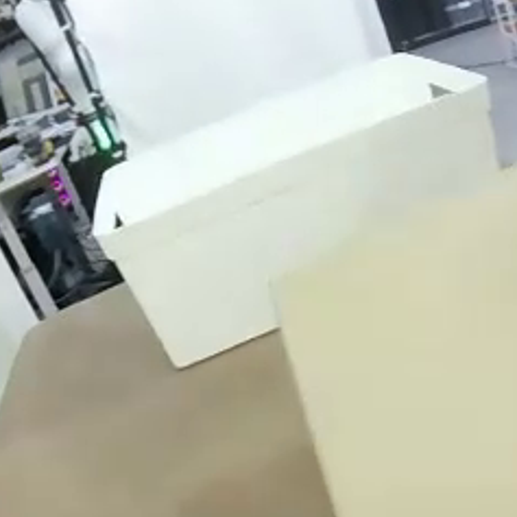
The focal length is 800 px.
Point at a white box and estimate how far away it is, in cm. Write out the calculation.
Position in the image: (208, 217)
Edge pixels: (126, 277), (489, 121)
Apparent size = √((489 - 126)² + (277 - 121)²) = 395 px
True size ≈ 31.4 cm
Distance from the camera = focal length × true size / apparent size = 800 × 31.4 / 395 = 63.6 cm
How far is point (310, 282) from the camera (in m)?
0.426
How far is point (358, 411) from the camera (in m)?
0.293
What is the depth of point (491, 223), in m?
0.398
